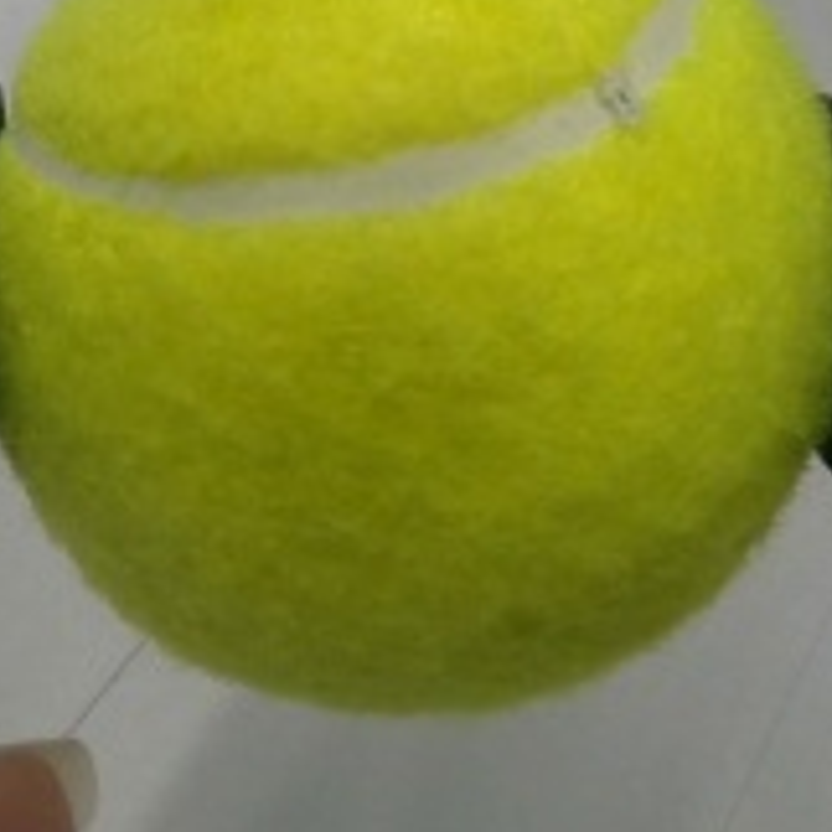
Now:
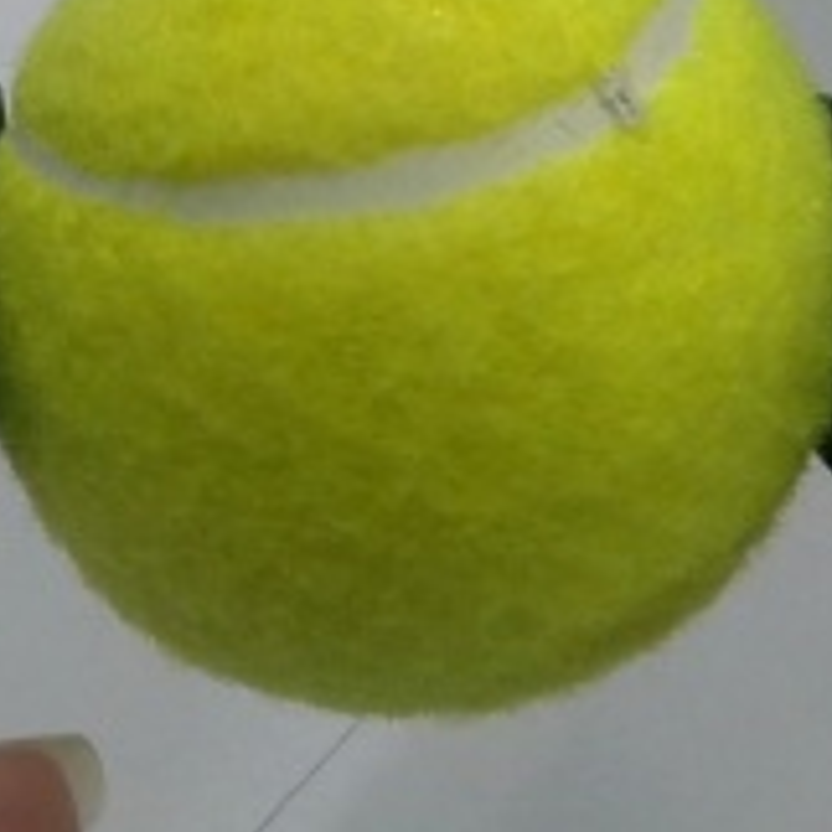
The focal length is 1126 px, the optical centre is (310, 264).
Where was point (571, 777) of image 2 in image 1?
[358, 734]
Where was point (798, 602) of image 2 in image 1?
hidden
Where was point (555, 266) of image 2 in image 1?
moved
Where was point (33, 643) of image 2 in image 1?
out of view
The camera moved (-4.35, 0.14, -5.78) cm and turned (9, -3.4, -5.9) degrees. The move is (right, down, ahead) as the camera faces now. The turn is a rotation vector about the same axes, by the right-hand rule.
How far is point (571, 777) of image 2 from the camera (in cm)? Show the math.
In image 1: (358, 734)
Lens distortion: small
Corrected for the turn = (358, 734) rotated by (-9, 3.4, 5.9) degrees = (370, 966)
Parallax in x = 370 - 571 = -201 px
Pixels from centre = 370 - 310 = 60 px
Depth = (focal length * move right - pixels from centre * move ahead) / parallax = (1126 * (-4.35) - 60 * (-5.78)) / (-201) = (-4898.1 - (-346.8)) / (-201) = -4551.3 / (-201) = 22.6 cm
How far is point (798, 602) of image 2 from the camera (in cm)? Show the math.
In image 1: hidden, so can't triangulate
Depth ≈ 25.3 cm
